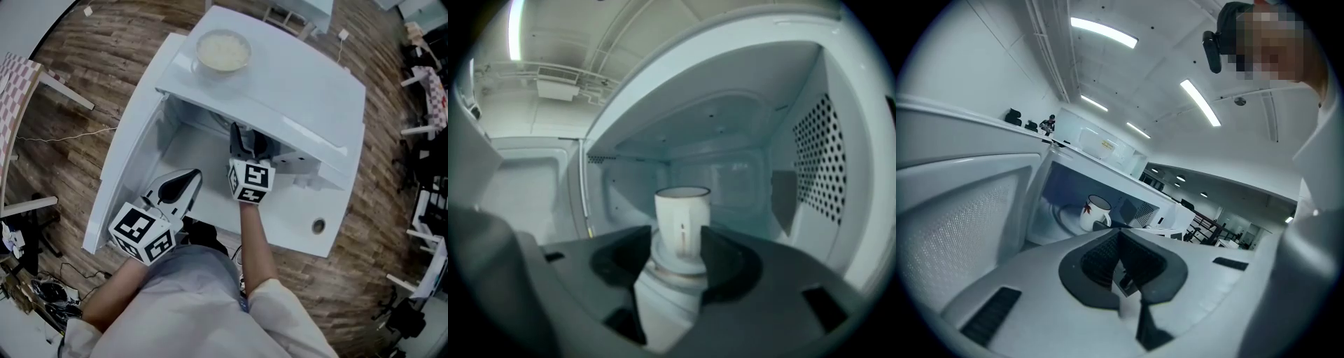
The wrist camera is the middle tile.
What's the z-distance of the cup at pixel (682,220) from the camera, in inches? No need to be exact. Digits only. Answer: 5
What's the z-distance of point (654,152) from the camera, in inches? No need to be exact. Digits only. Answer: 11
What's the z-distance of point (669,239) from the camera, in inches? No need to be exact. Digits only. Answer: 5
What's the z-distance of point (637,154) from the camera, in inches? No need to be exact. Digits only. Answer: 10
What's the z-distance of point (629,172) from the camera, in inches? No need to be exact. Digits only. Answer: 10
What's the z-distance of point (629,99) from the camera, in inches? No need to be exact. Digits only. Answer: 3
